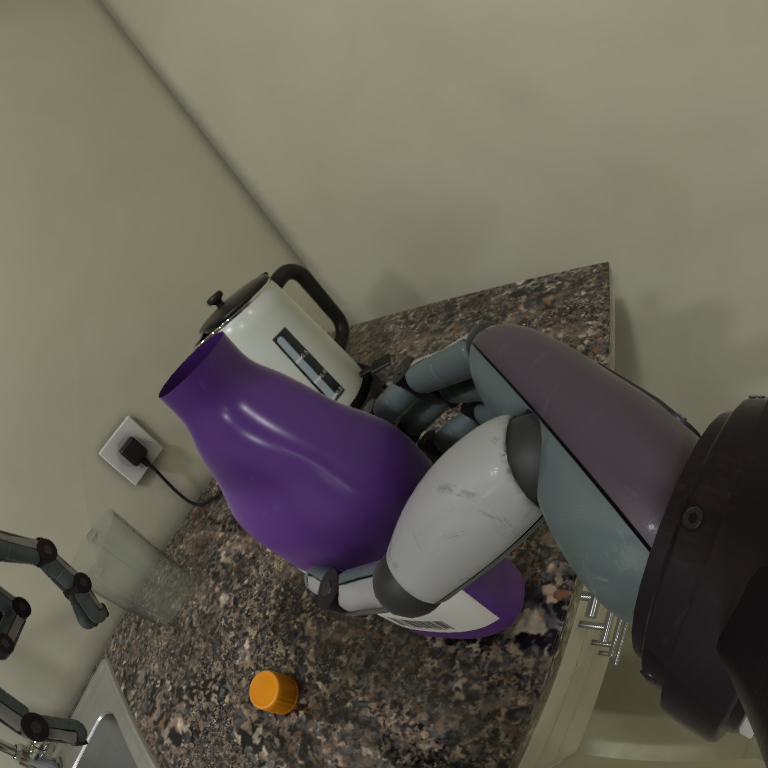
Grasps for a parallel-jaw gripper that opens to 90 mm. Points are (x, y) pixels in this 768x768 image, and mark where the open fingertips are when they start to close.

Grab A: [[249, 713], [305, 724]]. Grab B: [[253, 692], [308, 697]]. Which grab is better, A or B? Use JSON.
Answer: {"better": "B", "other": "slips"}

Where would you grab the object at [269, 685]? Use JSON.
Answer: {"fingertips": [[271, 723], [287, 664]]}

